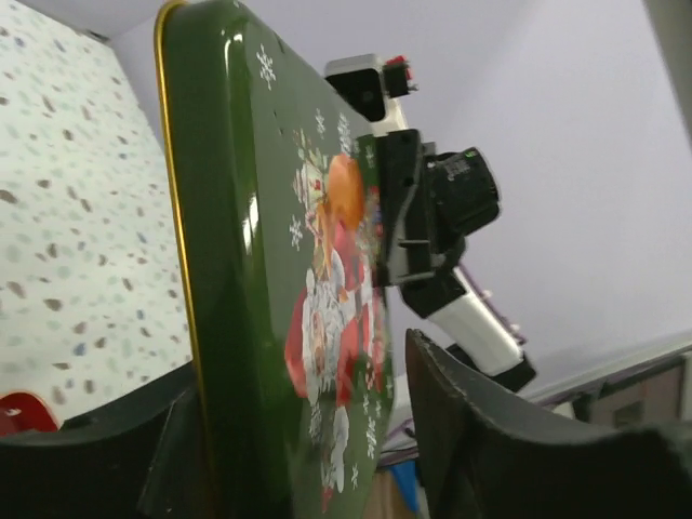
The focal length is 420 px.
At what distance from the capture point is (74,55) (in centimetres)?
68.1

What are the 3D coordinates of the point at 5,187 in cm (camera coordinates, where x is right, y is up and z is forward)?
(-38.1, 8.3, 45.7)

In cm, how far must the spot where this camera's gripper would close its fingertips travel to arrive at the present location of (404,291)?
27.1

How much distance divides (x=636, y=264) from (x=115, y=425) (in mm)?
924

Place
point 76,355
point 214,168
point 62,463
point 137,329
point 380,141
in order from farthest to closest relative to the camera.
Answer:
1. point 137,329
2. point 76,355
3. point 380,141
4. point 214,168
5. point 62,463

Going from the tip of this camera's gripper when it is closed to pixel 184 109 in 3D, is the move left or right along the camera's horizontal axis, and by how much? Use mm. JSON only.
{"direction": "left", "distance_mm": 24}

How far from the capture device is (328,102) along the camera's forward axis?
150 mm

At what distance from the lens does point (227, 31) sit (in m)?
0.080

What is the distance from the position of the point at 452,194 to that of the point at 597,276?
584 millimetres

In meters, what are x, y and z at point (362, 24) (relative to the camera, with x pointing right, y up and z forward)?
(0.019, 0.458, 0.803)

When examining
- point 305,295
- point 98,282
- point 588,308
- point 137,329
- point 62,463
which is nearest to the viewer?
point 62,463

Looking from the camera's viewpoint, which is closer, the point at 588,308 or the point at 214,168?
the point at 214,168

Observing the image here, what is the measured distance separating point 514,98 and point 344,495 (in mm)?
814

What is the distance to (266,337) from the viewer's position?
0.279ft

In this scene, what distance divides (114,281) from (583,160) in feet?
2.670

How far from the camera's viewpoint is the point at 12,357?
38.9 centimetres

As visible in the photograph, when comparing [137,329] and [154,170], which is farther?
[154,170]

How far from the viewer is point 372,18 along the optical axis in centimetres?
80.0

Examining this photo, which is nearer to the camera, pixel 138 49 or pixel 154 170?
pixel 154 170

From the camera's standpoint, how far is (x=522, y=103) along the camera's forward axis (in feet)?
2.577

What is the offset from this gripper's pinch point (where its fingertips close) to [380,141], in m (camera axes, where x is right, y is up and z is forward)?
(0.027, 0.107, 0.137)

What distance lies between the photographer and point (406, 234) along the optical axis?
11.10 inches

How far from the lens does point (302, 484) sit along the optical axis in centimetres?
10.3

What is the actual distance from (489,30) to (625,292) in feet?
1.827

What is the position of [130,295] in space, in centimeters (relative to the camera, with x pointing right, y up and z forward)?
(-30.8, -4.5, 57.9)

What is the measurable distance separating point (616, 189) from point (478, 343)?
497 mm

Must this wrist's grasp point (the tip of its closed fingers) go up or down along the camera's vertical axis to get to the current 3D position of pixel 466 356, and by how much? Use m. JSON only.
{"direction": "down", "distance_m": 0.093}
